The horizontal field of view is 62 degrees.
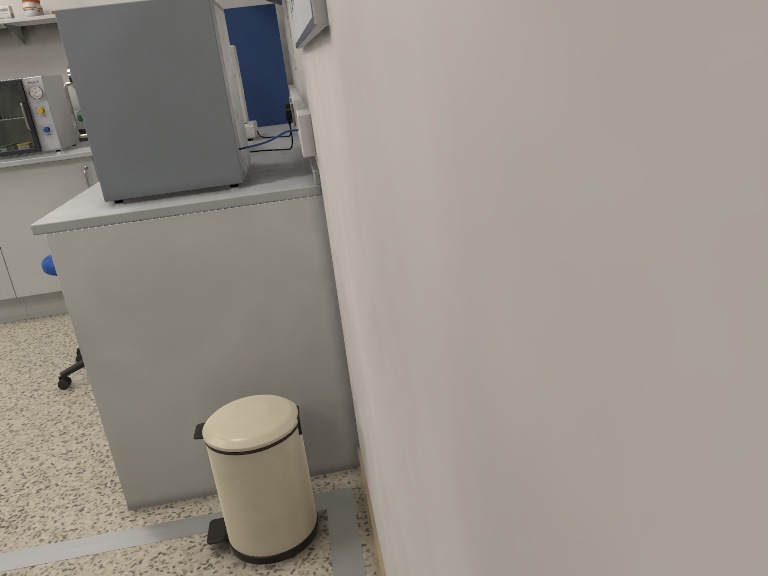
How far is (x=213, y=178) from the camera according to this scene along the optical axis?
1785 millimetres

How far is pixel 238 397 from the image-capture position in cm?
188.1

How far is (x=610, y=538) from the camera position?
0.448ft

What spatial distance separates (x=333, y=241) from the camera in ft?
4.856

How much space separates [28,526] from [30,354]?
1511mm

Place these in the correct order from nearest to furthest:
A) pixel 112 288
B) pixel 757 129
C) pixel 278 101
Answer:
1. pixel 757 129
2. pixel 112 288
3. pixel 278 101

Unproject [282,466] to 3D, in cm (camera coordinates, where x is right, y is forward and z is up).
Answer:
(-25.4, 160.7, -44.6)

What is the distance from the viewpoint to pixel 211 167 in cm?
177.5

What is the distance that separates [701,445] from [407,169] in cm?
23.9

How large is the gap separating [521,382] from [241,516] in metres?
1.599

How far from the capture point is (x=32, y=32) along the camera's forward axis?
3844 mm

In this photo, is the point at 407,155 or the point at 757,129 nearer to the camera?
the point at 757,129

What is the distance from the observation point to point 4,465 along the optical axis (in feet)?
7.443

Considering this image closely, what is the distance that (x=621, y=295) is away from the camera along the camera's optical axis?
0.114 metres

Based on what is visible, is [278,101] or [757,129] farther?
[278,101]

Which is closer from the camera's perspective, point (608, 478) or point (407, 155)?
point (608, 478)

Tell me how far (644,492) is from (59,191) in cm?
385.8

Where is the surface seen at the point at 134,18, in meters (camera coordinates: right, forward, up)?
(-0.632, 1.629, 0.683)

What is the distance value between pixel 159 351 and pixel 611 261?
5.973 ft

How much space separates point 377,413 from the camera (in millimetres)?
860

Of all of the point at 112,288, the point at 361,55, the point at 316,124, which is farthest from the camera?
the point at 112,288

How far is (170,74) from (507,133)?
1.714m

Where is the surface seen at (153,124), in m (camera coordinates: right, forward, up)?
(-0.616, 1.717, 0.437)
